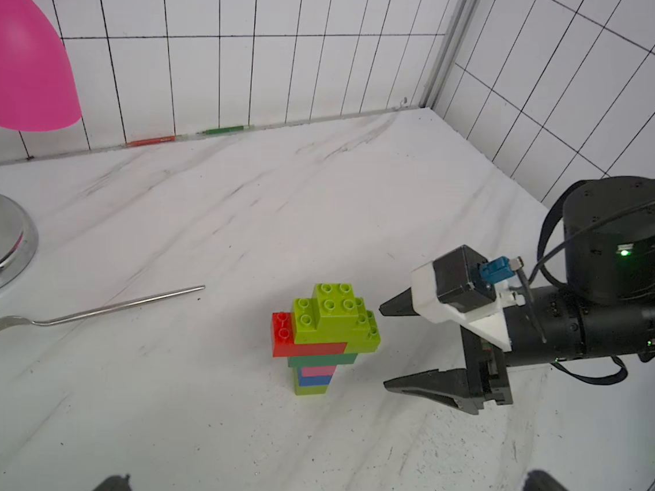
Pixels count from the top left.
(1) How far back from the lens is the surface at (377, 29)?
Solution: 29.4 in
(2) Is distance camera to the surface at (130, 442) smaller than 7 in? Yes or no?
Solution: no
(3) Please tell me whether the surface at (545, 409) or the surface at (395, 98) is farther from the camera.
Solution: the surface at (395, 98)
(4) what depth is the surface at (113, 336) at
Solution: 14.8 in
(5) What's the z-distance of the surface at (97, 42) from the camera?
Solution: 20.4 in
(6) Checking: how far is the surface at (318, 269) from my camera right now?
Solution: 19.6 in
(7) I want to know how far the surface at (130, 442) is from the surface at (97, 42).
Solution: 18.6 in
